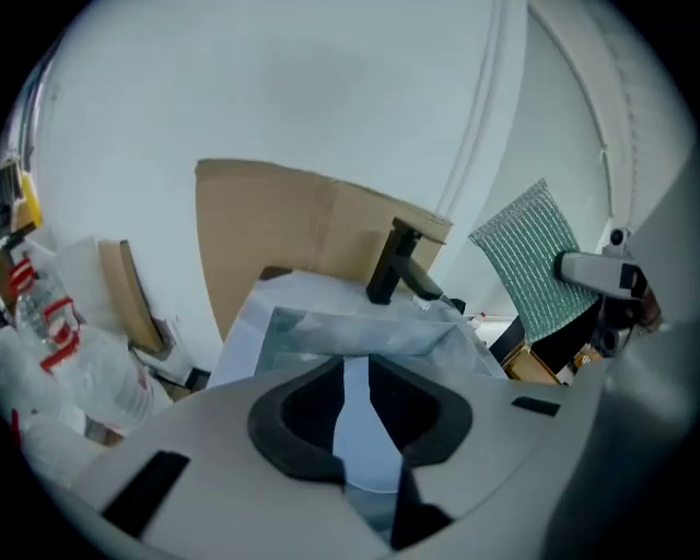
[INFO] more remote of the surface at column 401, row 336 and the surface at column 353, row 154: The surface at column 401, row 336.
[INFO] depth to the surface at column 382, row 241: 373 millimeters.
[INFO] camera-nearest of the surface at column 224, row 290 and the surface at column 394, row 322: The surface at column 394, row 322.
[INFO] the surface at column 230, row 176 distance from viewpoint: 251 millimeters.
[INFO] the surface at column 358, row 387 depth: 294 millimeters.
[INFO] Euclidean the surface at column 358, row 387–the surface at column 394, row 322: 152 millimeters.
